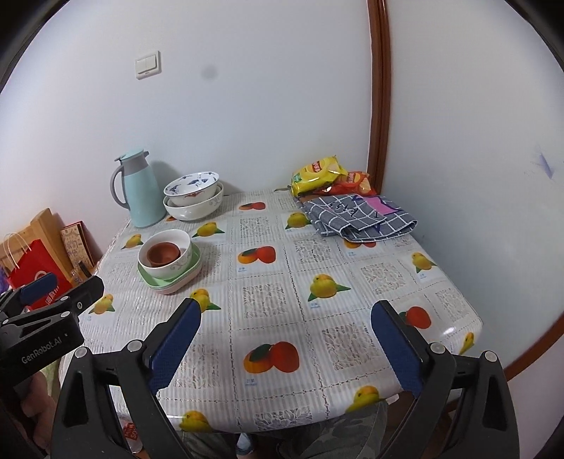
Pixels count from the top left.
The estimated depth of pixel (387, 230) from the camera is 51.0 centimeters.
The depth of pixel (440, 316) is 31.6 centimeters.
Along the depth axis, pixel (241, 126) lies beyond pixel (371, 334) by 32.4 centimeters.
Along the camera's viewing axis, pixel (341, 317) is 34.8 centimeters out.
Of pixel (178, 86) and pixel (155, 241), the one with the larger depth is pixel (178, 86).
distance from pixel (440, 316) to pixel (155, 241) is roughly 60.5 centimeters
